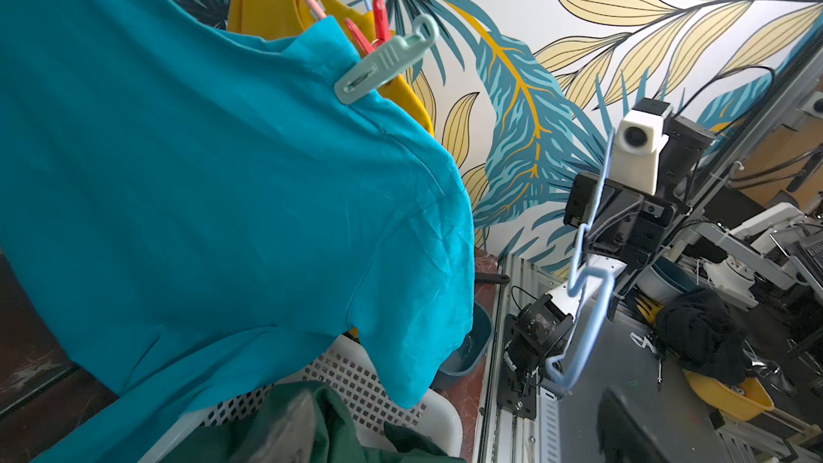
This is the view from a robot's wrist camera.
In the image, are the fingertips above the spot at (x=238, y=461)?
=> yes
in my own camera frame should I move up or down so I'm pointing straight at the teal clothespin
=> up
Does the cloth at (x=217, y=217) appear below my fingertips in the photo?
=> no
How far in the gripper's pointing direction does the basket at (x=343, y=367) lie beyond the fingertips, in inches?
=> 9.2
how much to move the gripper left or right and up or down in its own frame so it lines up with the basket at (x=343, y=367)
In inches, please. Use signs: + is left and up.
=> [5.7, -10.6]
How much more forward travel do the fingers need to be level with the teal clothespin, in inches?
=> 4.8
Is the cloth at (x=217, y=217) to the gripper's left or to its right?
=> left
